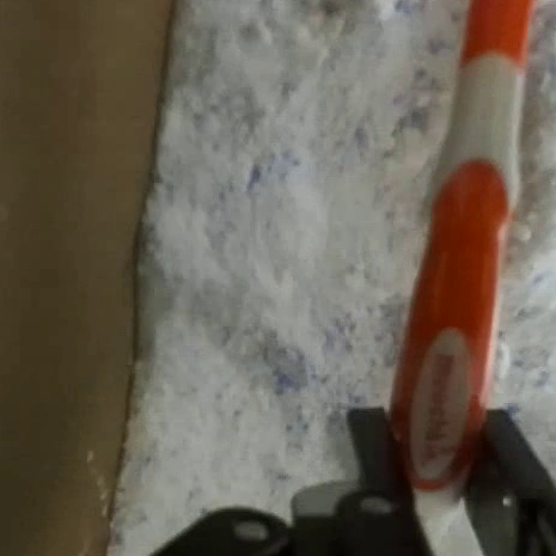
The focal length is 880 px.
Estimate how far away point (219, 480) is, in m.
0.203
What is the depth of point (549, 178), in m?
0.167
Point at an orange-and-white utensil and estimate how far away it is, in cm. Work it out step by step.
Location: (452, 317)
Opposite edges: (432, 200), (511, 214)
Span in the image = √((511 - 432)² + (214 - 200)²) = 80 px
Actual span ≈ 1.3 cm
Distance = focal length × actual span / span in the image = 880 × 1.3 / 80 = 14.3 cm
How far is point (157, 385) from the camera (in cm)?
19.9
